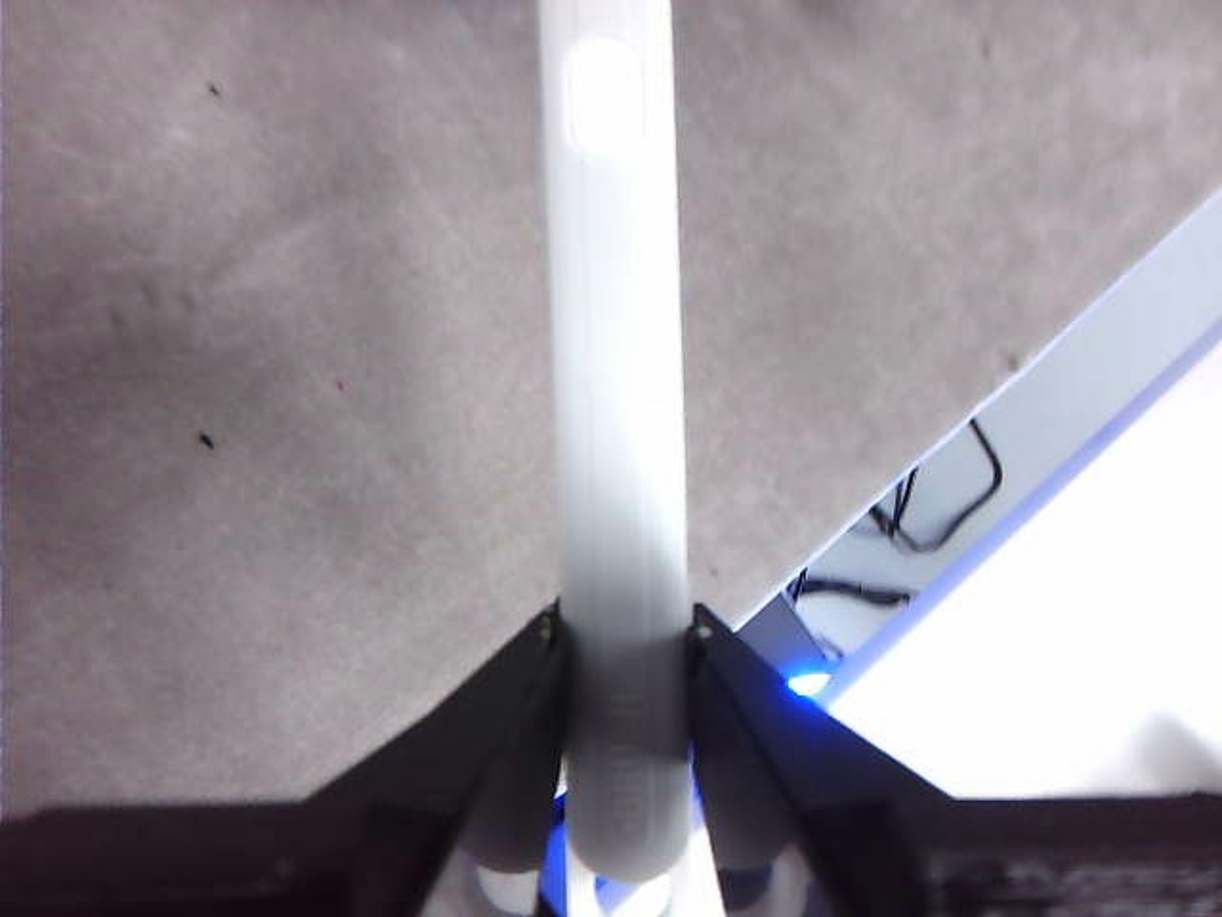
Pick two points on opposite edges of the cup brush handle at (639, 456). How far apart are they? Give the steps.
Actual size ≈ 1.7 cm
Opposite edges: (557, 460), (685, 455)
Apparent size = √((685 - 557)² + (460 - 455)²) = 128 px
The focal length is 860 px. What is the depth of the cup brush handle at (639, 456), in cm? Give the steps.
Depth = focal length × actual size / apparent size = 860 × 1.7 / 128 = 11.4 cm
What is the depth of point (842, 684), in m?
0.321
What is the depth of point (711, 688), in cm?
10.7
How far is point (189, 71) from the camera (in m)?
0.291
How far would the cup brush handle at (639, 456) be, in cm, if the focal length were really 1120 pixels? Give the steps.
Depth = focal length × actual size / apparent size = 1120 × 1.7 / 128 = 14.9 cm
